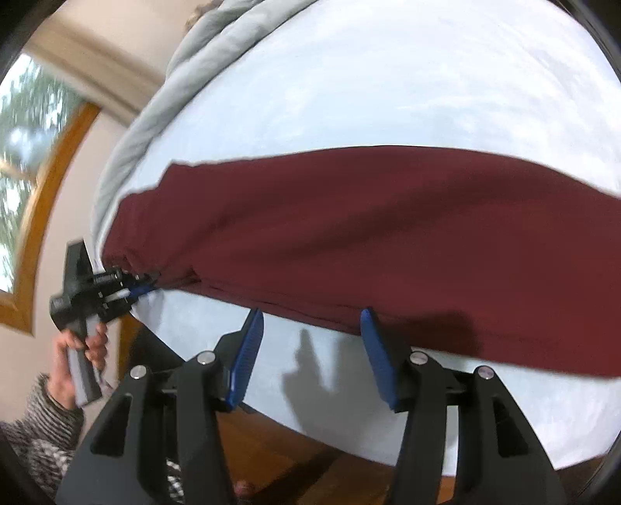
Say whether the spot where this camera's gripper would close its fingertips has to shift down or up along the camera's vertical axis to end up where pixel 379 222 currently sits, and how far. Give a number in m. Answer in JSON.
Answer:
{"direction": "up", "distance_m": 0.059}

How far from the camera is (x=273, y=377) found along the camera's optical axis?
0.189 m

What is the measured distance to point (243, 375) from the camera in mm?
78

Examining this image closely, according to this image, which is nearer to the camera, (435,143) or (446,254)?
(446,254)

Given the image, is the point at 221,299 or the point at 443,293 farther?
the point at 221,299

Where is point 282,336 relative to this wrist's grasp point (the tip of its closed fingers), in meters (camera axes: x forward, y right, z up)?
(0.067, -0.026, -0.035)

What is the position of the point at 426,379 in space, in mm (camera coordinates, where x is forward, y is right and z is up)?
(64, 38, -41)

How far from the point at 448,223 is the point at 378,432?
6.27 inches

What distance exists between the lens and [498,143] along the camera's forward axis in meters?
0.142

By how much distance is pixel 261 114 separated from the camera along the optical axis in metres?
0.342

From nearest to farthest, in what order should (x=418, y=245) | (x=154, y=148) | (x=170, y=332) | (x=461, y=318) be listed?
(x=461, y=318) → (x=418, y=245) → (x=170, y=332) → (x=154, y=148)

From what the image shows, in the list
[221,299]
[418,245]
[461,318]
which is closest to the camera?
[461,318]

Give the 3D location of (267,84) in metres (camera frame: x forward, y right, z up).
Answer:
(0.385, -0.089, 0.341)

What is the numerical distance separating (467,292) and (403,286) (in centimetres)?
4.3

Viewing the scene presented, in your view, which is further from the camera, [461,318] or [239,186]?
[239,186]

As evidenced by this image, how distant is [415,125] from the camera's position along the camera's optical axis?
191 millimetres

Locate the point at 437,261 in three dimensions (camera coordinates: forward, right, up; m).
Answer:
(0.140, 0.083, -0.005)

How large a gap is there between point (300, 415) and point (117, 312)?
357 millimetres

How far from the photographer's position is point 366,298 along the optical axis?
6.16 inches

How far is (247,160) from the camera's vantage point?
0.278 meters

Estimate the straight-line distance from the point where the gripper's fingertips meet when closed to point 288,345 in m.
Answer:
0.077

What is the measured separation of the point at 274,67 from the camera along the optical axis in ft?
1.337

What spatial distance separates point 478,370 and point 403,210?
11.6 centimetres

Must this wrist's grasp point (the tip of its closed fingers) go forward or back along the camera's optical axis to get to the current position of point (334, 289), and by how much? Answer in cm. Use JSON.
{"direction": "forward", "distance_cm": 4.1}

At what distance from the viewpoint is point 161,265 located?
31.1 cm

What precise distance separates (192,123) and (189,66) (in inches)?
12.78

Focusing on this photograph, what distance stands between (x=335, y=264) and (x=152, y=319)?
325mm
